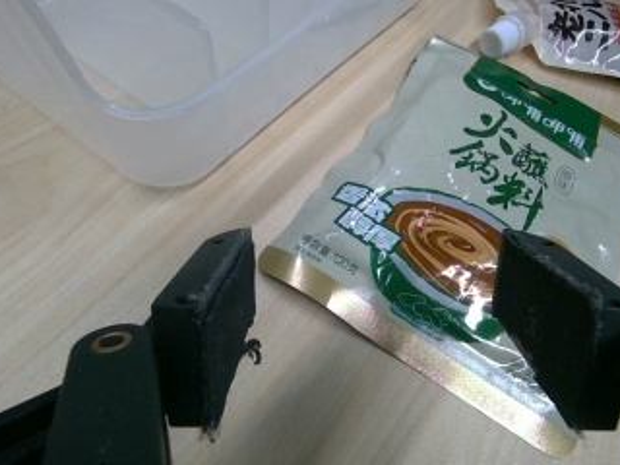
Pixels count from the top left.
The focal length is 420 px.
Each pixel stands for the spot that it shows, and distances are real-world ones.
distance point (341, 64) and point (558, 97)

~12.0 centimetres

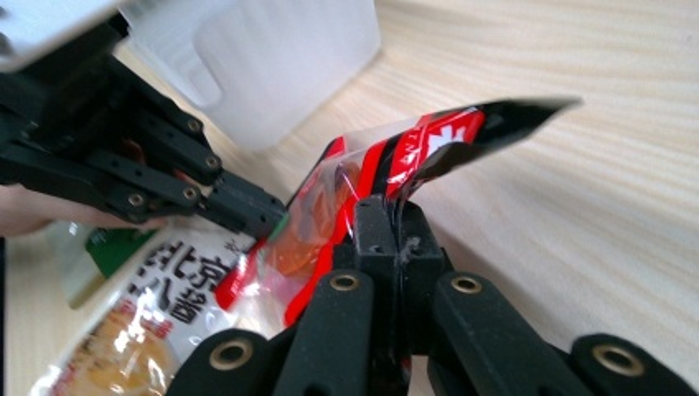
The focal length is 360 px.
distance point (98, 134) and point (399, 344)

~16.3 centimetres

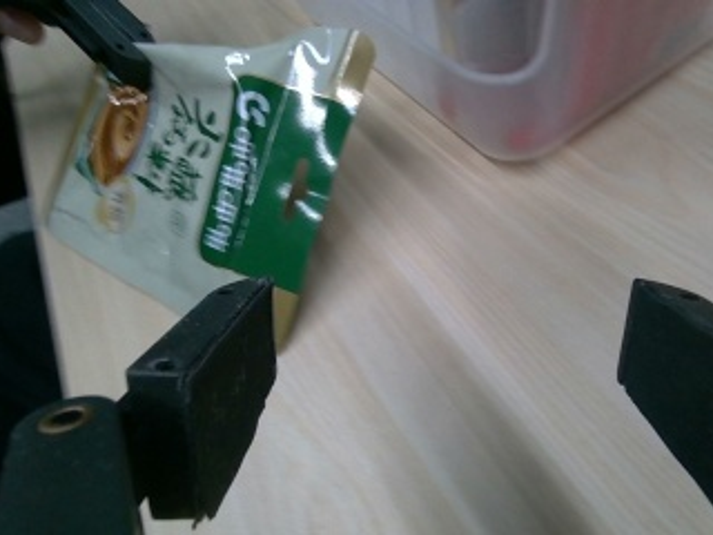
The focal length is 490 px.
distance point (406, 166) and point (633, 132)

~9.7 centimetres

